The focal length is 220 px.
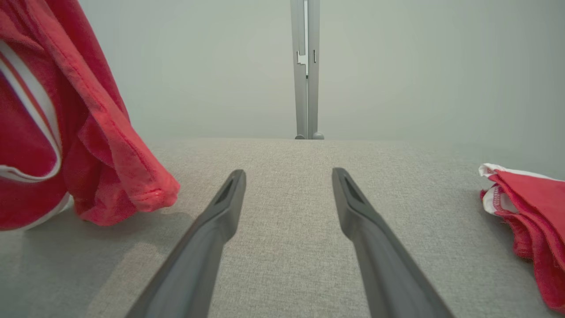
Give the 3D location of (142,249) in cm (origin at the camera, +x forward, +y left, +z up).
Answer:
(22.6, 14.6, -9.7)

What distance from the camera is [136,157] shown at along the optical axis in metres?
0.166

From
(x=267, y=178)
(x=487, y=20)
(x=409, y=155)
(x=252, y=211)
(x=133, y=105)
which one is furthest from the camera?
(x=133, y=105)

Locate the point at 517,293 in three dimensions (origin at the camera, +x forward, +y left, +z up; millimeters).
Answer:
(165, -195, -112)

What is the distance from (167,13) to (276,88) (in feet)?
1.298

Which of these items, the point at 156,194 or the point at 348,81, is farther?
the point at 348,81

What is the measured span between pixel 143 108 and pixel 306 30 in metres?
0.666

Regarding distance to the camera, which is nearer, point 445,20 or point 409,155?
point 409,155

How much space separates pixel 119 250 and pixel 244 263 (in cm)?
14.0

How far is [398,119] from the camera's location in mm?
689

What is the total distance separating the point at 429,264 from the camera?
19.2 cm

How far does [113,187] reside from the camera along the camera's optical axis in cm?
21.1

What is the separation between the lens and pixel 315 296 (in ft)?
0.579

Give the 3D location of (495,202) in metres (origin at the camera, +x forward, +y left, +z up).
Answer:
(0.218, -0.226, -0.047)

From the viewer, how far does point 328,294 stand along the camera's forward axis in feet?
0.581

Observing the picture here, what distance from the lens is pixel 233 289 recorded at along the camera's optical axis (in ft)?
0.608

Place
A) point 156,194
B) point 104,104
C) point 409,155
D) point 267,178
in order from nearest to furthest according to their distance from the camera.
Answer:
point 104,104 → point 156,194 → point 267,178 → point 409,155

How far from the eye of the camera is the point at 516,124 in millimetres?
624

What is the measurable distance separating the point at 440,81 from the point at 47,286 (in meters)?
0.877

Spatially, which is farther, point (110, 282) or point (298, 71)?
point (298, 71)

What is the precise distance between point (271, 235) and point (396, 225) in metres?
0.133

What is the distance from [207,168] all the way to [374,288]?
1.066ft

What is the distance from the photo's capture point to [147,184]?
0.575 feet
